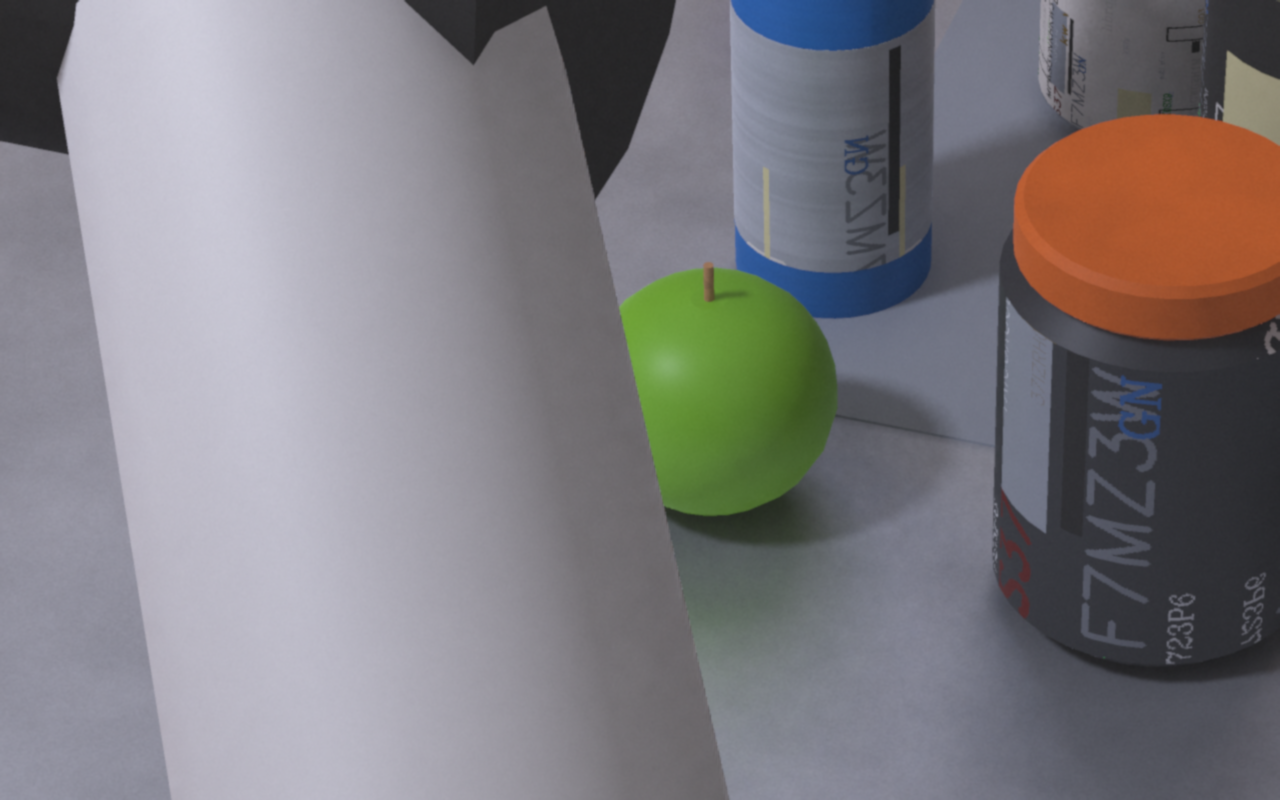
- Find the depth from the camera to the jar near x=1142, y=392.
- 100 cm
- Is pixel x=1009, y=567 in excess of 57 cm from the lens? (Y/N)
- Y
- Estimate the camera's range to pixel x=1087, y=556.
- 104 cm
